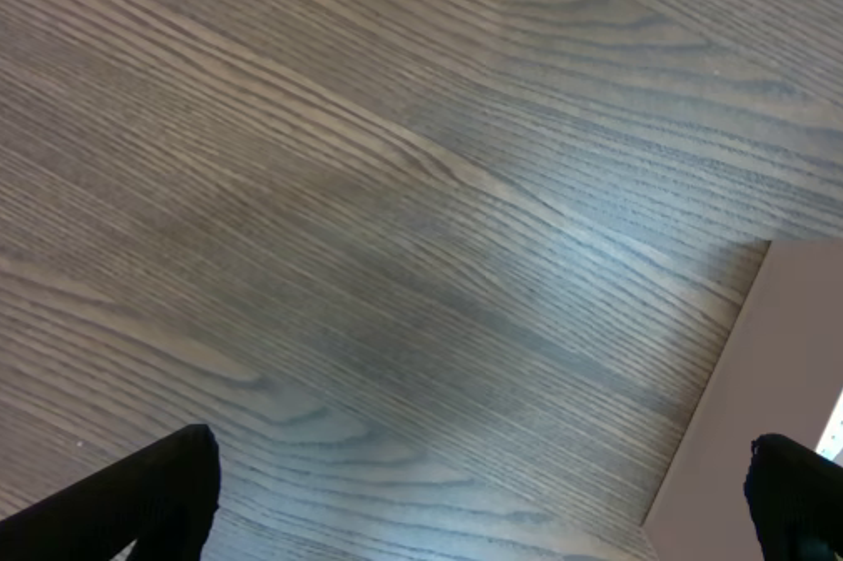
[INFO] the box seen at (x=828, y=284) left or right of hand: right
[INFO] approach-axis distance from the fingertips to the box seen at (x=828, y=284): 14 cm
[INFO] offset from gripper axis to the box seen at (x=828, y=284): right: 16 cm; down: 4 cm
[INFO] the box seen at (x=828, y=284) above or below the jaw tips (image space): above
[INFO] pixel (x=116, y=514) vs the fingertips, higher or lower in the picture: lower
